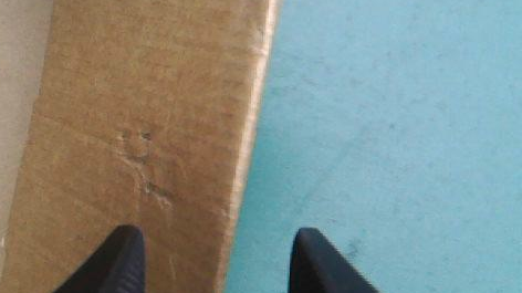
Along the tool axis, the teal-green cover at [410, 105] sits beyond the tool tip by 4.8 in.
